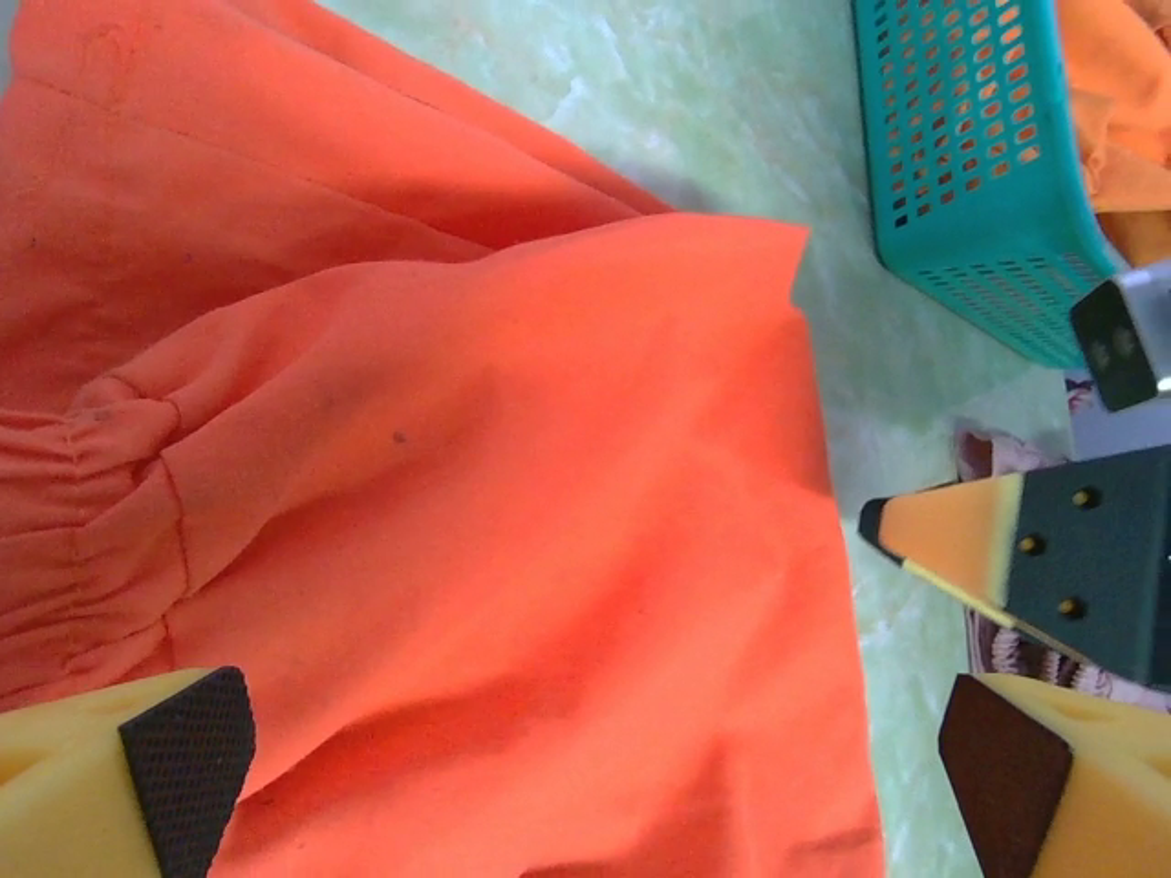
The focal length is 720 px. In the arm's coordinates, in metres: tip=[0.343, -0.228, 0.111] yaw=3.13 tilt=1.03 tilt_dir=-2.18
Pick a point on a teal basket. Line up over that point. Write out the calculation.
Teal basket: pixel (985, 224)
Spot straight below the gripper: (359, 651)
Error right in the picture ≈ 0.274 m
Error up in the picture ≈ 0.198 m
Picture right, in the arm's axes = (cos(yaw), sin(yaw)) = (cos(3.13), sin(3.13)) = (-1.000, 0.012)
Picture up, in the arm's axes = (-sin(yaw), cos(yaw)) = (-0.012, -1.000)
Move = error right × picture right + error up × picture up = 0.274 × (-1.000, 0.012) + 0.198 × (-0.012, -1.000) = (-0.276, -0.195) m
Goal = tip + move = (0.343, -0.228) + (-0.276, -0.195) = (0.067, -0.423) m
Distance to move = √((-0.276)² + (-0.195)²) = 0.338 m
Already lined up (within 0.02 m)? 0.338 ≥ 0.02, so no
